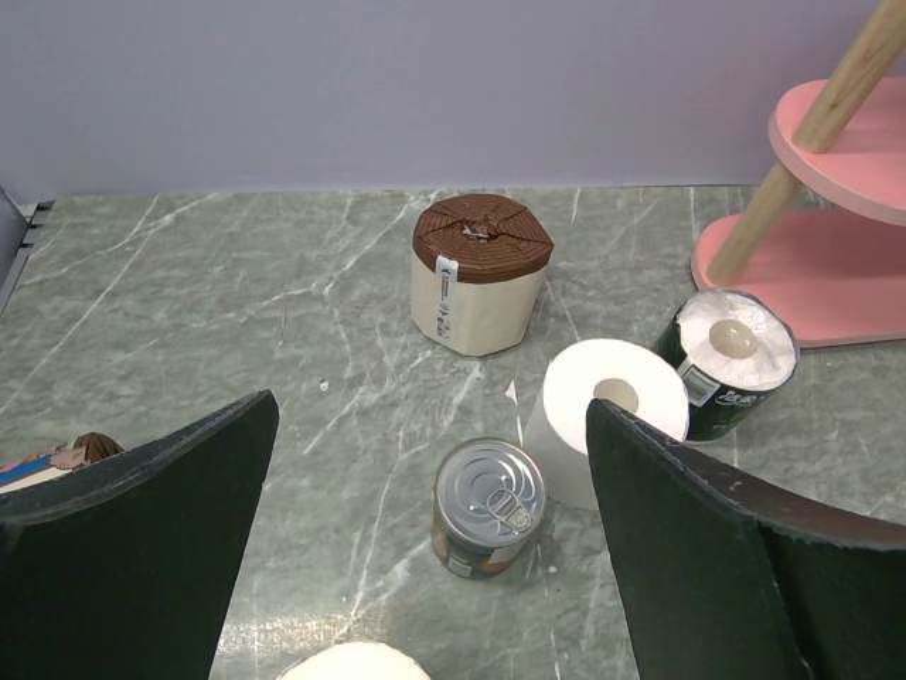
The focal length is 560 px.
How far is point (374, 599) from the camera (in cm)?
42.2
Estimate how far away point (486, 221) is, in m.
0.496
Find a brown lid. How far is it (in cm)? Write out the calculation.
Location: (489, 233)
Endpoints: (414, 238), (549, 238)
Apparent size = 549 − 414 = 135 px
True size ≈ 12.0 cm
Depth = focal length × true size ÷ apparent size = 560 × 12.0 ÷ 135 = 49.8 cm
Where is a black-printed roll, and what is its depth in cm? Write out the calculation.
Location: (731, 350)
Endpoints: (676, 311), (757, 404)
Apparent size = √((757 − 676)² + (404 − 311)²) = 123 px
True size ≈ 9.6 cm
Depth = focal length × true size ÷ apparent size = 560 × 9.6 ÷ 123 = 43.7 cm
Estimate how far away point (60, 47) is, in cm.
50.8
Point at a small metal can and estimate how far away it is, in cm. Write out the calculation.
Location: (489, 485)
Endpoints: (435, 506), (542, 513)
Apparent size = √((542 − 435)² + (513 − 506)²) = 107 px
True size ≈ 7.0 cm
Depth = focal length × true size ÷ apparent size = 560 × 7.0 ÷ 107 = 36.6 cm
